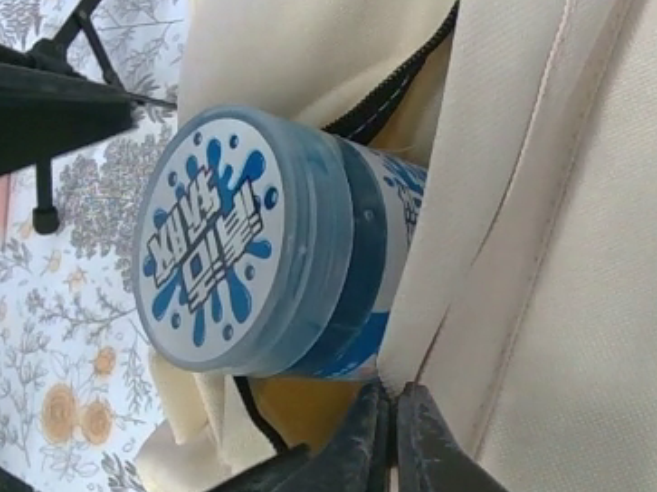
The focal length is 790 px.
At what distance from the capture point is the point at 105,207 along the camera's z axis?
539 millimetres

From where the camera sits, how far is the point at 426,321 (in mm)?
154

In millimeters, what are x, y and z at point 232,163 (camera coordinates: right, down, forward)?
(-22, -19, 189)

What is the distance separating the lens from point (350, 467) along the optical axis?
3.86 inches

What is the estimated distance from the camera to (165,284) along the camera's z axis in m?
0.200

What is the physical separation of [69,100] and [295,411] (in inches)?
3.77

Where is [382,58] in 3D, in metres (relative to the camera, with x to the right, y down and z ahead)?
(0.015, -0.051, 0.218)

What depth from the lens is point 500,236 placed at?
172mm

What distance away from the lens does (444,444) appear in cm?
10.6

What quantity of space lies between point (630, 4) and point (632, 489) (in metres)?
0.111

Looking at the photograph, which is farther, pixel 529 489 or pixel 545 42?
pixel 529 489

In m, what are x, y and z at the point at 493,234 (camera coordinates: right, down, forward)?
(0.036, -0.002, 0.169)

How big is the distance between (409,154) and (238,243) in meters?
0.061

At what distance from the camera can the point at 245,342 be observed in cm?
17.6

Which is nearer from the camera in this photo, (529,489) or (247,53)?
(529,489)

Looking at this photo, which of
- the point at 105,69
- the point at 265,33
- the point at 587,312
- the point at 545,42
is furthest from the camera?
the point at 105,69

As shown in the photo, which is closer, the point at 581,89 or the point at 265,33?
the point at 581,89

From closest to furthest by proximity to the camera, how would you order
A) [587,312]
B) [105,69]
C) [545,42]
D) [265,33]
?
[545,42] → [587,312] → [265,33] → [105,69]

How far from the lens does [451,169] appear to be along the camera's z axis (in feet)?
0.507

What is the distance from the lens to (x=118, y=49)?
1.834 ft

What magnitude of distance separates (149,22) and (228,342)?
414 mm

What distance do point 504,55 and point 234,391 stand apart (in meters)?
0.116

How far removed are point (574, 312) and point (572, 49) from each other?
5.9 cm
